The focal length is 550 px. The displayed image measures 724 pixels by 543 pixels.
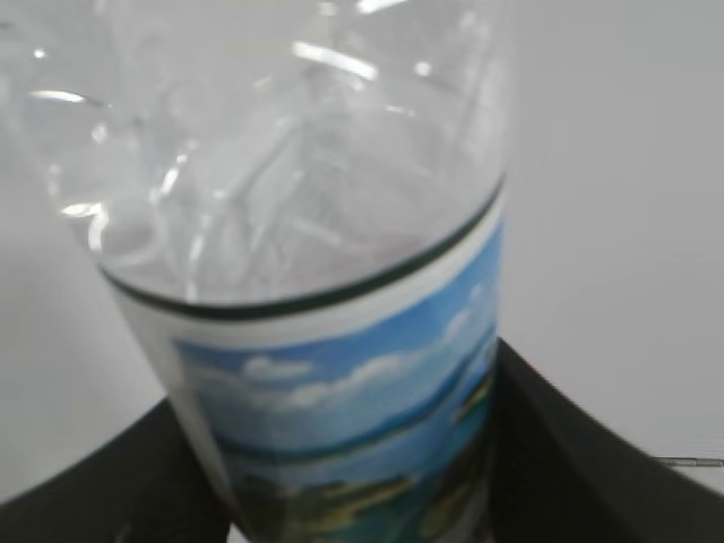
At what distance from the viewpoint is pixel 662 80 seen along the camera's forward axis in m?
0.28

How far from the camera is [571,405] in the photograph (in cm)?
8.9

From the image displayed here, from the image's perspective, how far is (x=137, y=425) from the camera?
0.08 m

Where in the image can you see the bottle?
(329, 294)

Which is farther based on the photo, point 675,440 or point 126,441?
point 675,440

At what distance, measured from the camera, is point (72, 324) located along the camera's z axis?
236 mm

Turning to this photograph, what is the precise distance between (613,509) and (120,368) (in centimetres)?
25.1

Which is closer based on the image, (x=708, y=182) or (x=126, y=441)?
(x=126, y=441)

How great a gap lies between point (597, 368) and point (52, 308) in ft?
0.82

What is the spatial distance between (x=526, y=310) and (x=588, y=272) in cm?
3.7

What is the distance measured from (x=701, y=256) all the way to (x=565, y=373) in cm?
8.7

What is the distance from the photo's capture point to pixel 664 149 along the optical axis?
11.00 inches

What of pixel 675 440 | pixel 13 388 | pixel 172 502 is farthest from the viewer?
pixel 675 440

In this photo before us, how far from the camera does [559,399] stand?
9.1 centimetres

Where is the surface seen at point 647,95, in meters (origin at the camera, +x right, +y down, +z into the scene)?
(0.143, -0.079, 0.283)

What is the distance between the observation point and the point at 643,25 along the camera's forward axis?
0.940 ft

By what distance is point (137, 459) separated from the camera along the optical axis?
0.244 ft

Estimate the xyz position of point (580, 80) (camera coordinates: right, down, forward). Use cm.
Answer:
(11.3, -8.9, 29.2)
